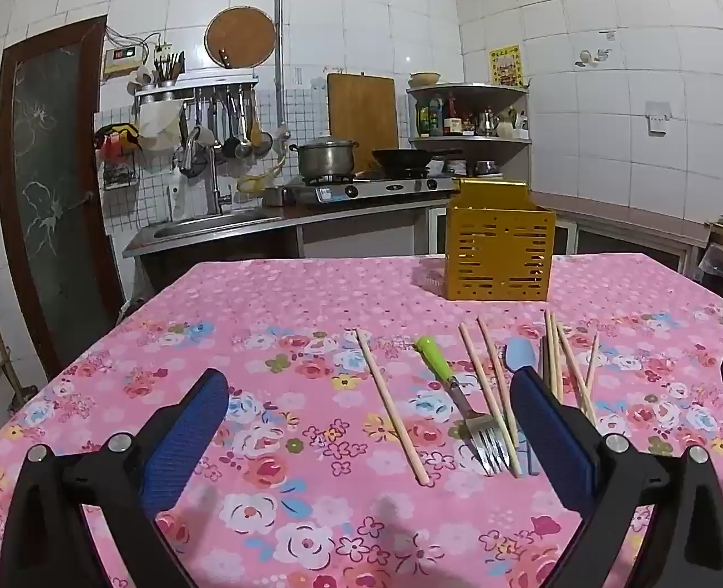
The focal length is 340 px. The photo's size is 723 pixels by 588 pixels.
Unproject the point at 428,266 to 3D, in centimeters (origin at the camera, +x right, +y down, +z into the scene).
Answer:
(11.9, -4.8, 60.1)

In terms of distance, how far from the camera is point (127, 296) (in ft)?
4.693

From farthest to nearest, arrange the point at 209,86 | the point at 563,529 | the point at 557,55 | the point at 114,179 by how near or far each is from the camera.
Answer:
the point at 557,55 > the point at 209,86 > the point at 114,179 > the point at 563,529

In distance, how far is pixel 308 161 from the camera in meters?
1.356

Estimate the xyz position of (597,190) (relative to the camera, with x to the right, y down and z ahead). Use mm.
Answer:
(1278, -541, 1469)

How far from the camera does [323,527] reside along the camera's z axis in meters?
0.172

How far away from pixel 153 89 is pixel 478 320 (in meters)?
1.574

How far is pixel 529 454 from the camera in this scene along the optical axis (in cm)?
20.7

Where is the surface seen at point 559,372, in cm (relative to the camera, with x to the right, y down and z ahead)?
(19.1, 7.8, 28.6)

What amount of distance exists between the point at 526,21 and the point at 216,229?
2.102 meters

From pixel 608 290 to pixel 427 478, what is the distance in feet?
1.536

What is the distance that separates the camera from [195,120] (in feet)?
4.306

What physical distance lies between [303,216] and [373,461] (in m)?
1.060

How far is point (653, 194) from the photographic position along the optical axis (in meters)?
1.180

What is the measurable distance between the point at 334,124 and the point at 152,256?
3.836 ft

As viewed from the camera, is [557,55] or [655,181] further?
[557,55]

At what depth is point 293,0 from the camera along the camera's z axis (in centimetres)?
131.4

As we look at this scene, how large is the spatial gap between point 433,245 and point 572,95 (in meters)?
1.212

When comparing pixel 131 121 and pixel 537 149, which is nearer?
pixel 131 121

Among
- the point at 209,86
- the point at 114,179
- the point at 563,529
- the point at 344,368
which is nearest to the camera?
the point at 563,529

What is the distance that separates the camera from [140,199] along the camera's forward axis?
1.326 m

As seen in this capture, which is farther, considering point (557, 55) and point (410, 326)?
point (557, 55)

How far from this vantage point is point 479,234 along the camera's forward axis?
434mm
